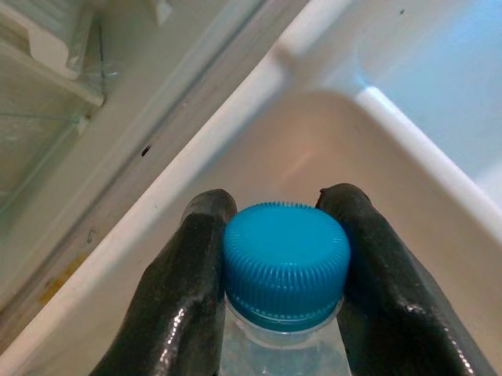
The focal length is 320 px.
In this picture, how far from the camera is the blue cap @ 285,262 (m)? Roughly 0.065 m from the viewpoint.
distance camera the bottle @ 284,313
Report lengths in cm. 6.6 cm or so.
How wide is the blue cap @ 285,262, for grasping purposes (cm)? Best guess: 2.6 cm.
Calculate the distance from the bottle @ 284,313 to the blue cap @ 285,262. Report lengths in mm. 11 mm or so.
